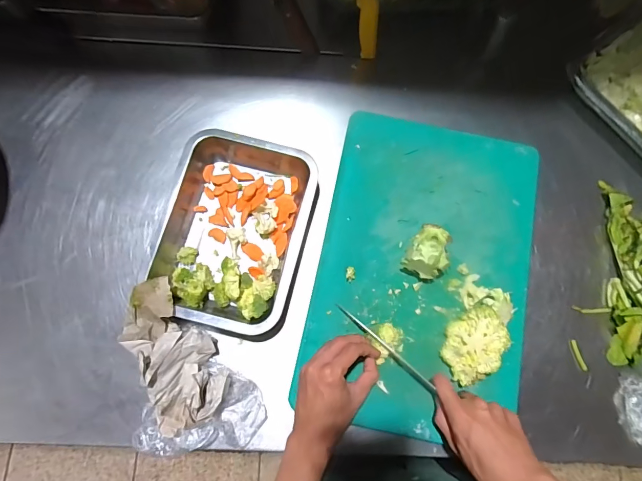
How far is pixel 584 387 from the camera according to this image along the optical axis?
516 mm

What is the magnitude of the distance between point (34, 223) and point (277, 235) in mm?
348

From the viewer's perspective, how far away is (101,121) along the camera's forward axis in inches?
22.35

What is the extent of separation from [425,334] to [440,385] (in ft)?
0.237

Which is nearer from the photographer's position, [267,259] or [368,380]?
[368,380]

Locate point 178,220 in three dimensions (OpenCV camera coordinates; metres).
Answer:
(-0.202, -0.028, 0.527)

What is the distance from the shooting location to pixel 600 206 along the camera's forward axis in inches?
22.38

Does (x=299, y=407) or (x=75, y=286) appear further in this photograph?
(x=75, y=286)

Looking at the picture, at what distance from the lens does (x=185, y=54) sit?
604mm

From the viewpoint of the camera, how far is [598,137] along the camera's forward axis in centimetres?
58.9

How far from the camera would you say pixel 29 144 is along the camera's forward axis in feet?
1.802

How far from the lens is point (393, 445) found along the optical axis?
19.41 inches

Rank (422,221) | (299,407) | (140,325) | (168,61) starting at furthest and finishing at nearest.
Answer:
1. (168,61)
2. (422,221)
3. (140,325)
4. (299,407)

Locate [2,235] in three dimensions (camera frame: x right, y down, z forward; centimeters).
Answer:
(-45.2, -0.7, 52.8)

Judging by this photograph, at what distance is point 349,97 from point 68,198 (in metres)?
0.459

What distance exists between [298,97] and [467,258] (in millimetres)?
370

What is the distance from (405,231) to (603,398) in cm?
35.6

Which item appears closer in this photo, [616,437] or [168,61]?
[616,437]

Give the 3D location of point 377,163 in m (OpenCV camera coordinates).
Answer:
(0.085, -0.116, 0.559)

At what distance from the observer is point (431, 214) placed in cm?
54.8

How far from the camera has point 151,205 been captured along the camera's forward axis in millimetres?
551

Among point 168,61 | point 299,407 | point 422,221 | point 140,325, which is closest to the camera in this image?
point 299,407

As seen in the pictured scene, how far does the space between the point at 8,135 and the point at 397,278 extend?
607 mm
